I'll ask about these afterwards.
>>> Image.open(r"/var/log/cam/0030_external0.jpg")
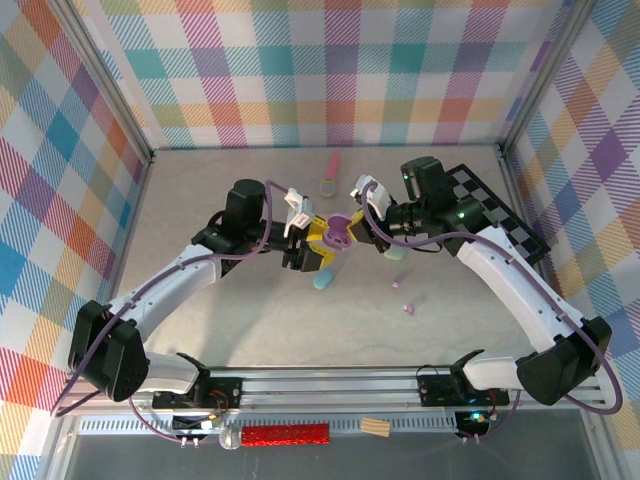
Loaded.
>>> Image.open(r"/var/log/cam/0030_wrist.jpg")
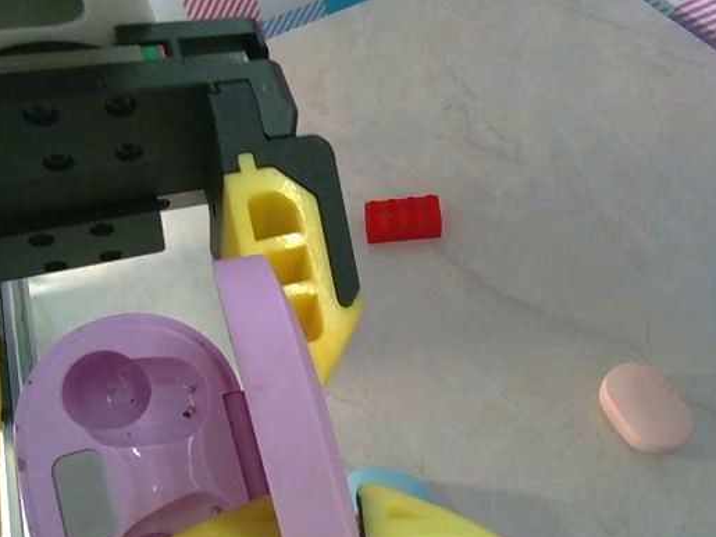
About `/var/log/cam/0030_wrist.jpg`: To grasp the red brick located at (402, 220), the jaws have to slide right.
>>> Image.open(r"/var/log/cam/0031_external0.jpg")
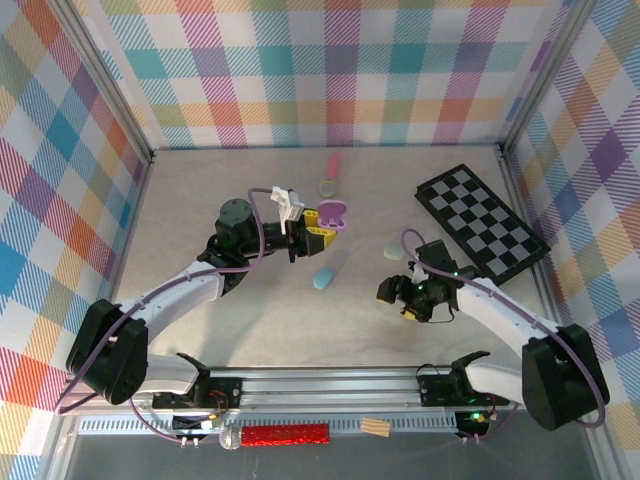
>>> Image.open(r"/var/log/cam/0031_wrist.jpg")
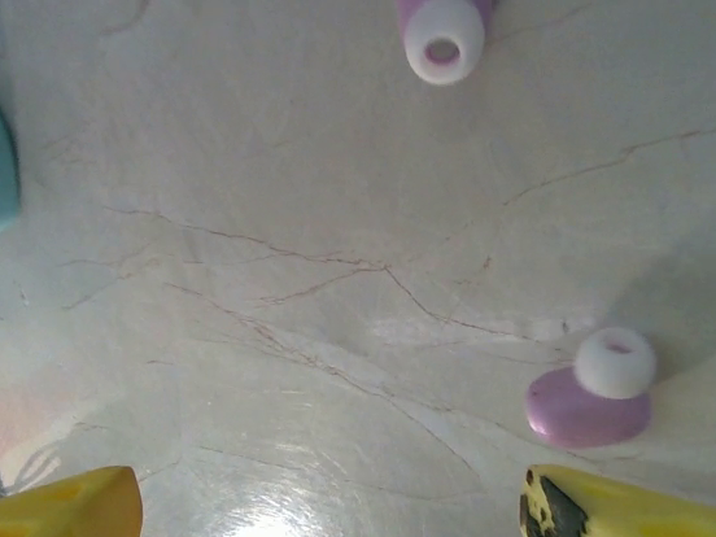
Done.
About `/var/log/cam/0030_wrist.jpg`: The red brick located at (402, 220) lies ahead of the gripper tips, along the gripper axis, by 14.9in.
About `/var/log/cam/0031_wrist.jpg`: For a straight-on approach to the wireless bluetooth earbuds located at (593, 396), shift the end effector 2.1in to the right and 0.4in up.
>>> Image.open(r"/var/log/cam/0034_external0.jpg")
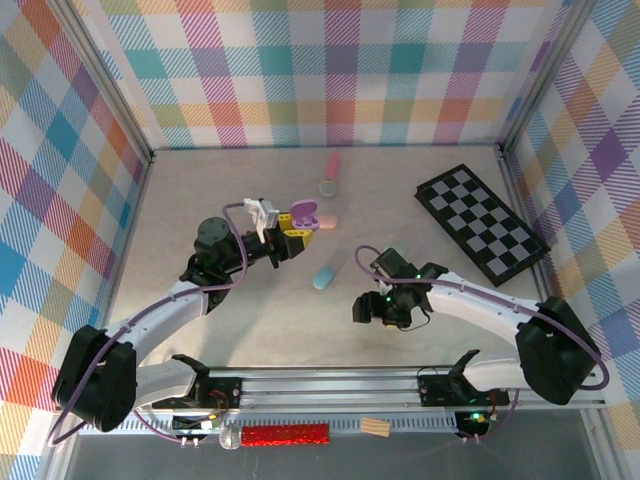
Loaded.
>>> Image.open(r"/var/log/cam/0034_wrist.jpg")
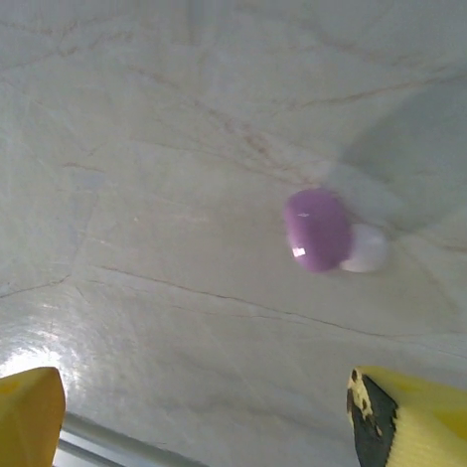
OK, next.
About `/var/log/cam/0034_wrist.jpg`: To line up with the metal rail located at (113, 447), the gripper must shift left.
